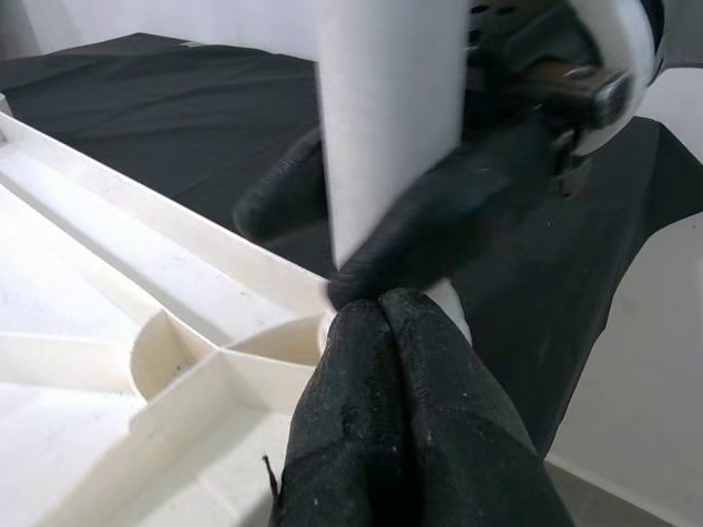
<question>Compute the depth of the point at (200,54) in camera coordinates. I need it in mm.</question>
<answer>846 millimetres.</answer>
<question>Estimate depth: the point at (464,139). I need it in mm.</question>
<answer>121 millimetres.</answer>
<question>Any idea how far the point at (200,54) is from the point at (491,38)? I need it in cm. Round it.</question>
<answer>86 centimetres.</answer>
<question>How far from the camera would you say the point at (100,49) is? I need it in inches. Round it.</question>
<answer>36 inches.</answer>
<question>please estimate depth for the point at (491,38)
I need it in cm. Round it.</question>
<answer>12 centimetres.</answer>
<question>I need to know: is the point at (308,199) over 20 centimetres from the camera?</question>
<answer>No.</answer>
